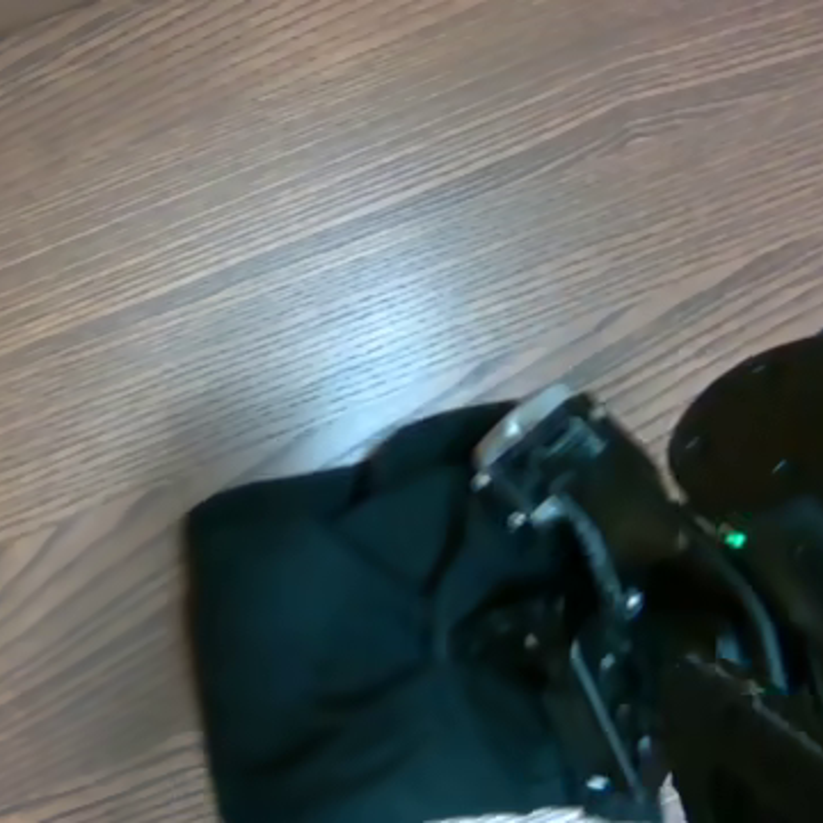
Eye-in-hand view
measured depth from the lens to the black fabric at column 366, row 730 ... 36.6 cm.
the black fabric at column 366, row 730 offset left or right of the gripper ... Right by 2.4 cm.
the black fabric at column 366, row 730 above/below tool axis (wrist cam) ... Down by 22.9 cm.
